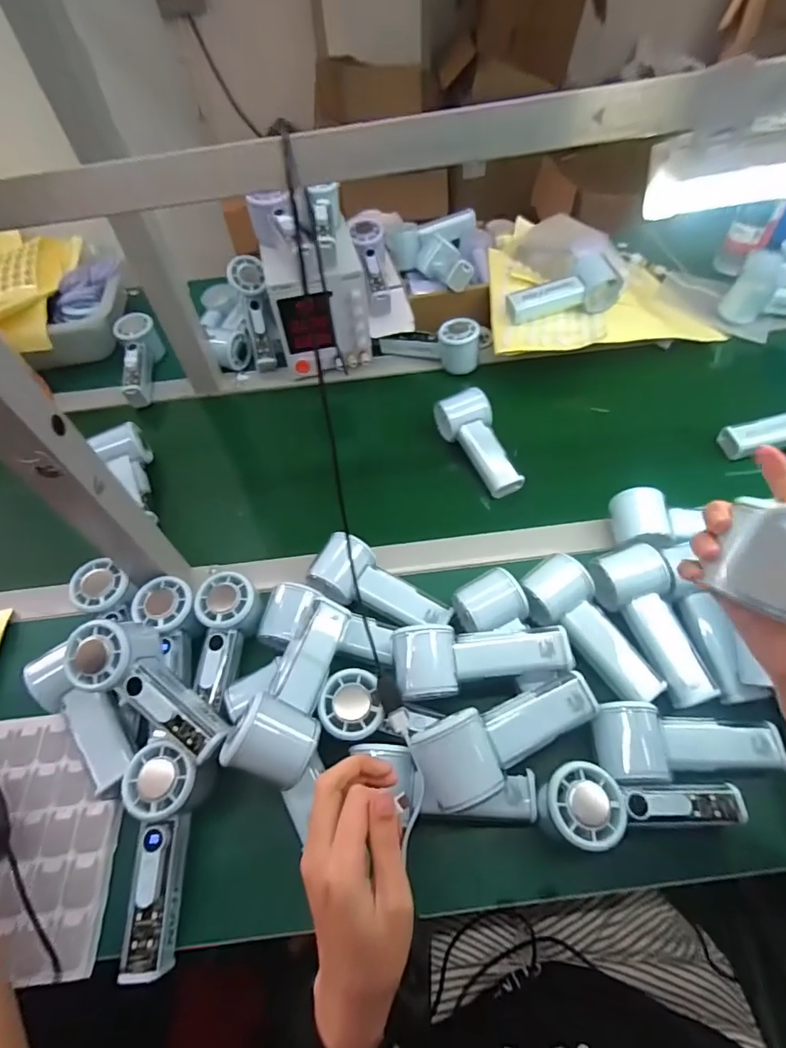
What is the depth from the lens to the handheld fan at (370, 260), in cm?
71.7
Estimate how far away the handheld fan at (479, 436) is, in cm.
60.9
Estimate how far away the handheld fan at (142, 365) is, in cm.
73.9
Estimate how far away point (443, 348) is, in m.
0.68
